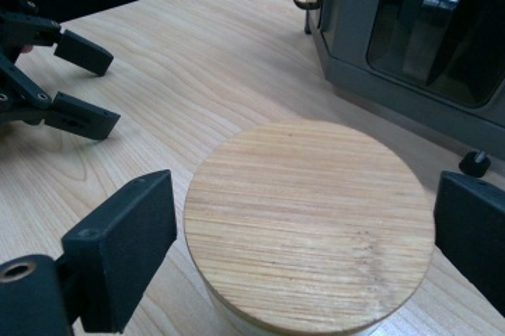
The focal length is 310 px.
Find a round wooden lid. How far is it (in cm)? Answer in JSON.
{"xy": [307, 216], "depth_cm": 8.0}
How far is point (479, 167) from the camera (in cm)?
19.8
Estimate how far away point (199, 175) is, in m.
0.089
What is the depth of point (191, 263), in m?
0.160
